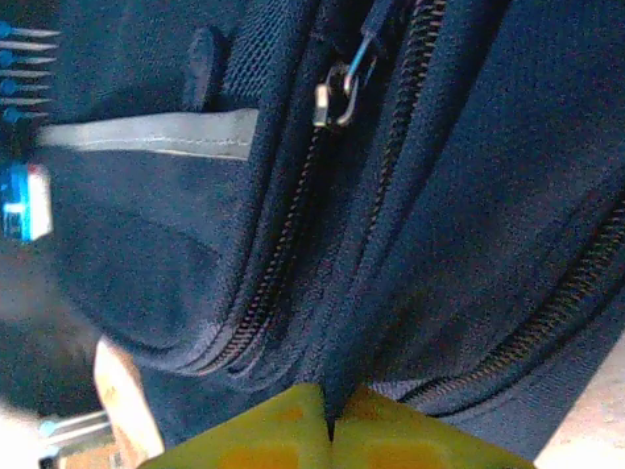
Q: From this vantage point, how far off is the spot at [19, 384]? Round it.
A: The spot at [19, 384] sits about 0.71 m away.
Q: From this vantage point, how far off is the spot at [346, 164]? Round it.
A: The spot at [346, 164] sits about 0.12 m away.
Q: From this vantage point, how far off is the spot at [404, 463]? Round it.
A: The spot at [404, 463] sits about 0.07 m away.
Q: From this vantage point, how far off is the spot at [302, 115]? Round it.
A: The spot at [302, 115] sits about 0.12 m away.
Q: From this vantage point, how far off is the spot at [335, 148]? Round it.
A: The spot at [335, 148] sits about 0.12 m away.
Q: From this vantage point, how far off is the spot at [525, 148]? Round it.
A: The spot at [525, 148] sits about 0.09 m away.
